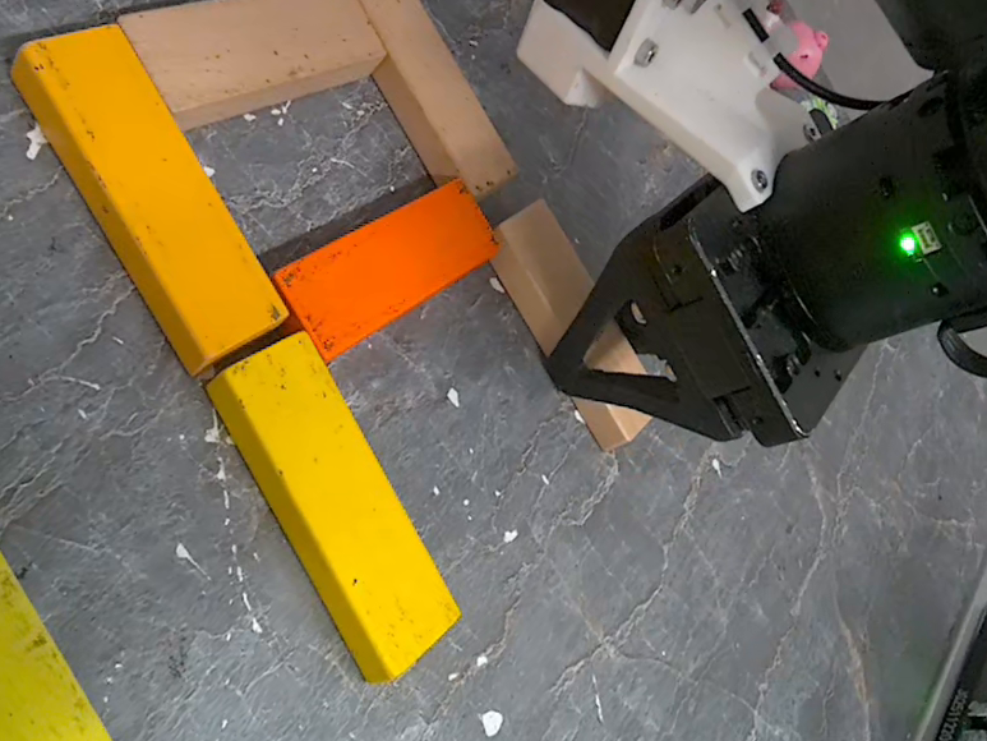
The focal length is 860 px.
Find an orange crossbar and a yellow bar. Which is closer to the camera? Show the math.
Orange crossbar: pixel (428, 243), depth ≈ 28.6 cm
Yellow bar: pixel (300, 440), depth ≈ 23.4 cm
Comparison: 23.4 < 28.6
Answer: yellow bar
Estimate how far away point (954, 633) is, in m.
0.443
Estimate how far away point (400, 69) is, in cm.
30.2
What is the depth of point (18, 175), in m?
0.224
